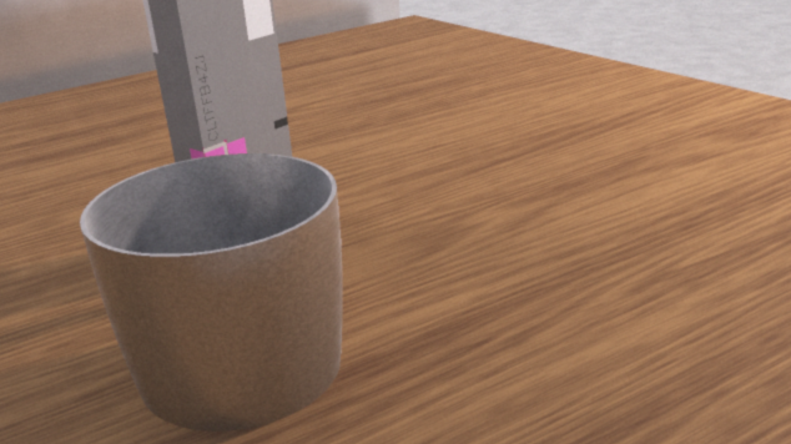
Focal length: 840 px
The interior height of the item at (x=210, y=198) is 6.0 centimetres.
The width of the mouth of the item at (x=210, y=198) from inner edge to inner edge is 8.2 centimetres.
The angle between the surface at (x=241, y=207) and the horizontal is 88°.
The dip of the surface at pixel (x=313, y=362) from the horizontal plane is 83°.
